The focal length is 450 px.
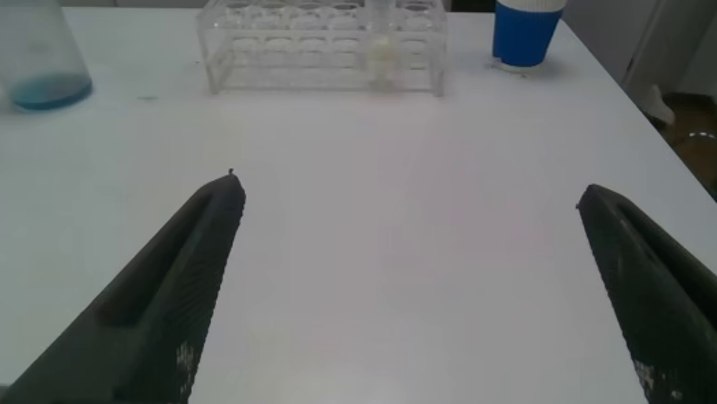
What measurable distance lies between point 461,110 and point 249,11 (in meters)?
0.24

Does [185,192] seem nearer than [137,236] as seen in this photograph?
No

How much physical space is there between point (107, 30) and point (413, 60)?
1.331 ft

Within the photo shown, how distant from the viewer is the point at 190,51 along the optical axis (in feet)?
1.77

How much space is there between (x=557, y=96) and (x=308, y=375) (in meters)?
0.38

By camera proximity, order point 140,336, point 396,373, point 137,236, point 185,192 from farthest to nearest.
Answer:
point 185,192, point 137,236, point 396,373, point 140,336

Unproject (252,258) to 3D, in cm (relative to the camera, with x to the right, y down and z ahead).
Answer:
(-6.9, 3.7, 29.4)

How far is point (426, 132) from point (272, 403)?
268 millimetres

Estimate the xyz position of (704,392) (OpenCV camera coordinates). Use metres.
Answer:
(0.058, 0.032, 0.071)

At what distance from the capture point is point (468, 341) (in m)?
0.24

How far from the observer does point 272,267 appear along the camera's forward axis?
288 millimetres

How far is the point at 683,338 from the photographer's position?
76mm

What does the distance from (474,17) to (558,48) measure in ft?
0.43

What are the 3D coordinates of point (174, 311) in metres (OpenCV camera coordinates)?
(-0.033, 0.020, 0.081)

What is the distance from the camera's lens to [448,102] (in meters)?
0.45

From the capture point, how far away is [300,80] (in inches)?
18.73

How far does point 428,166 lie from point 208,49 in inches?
10.24

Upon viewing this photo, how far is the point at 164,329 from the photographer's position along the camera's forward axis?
0.08 m

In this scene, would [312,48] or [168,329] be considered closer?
[168,329]

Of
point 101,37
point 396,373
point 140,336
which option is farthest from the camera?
point 101,37

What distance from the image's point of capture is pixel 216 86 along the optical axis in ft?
1.52

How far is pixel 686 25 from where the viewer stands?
1.50 meters

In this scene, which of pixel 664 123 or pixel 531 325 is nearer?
pixel 531 325
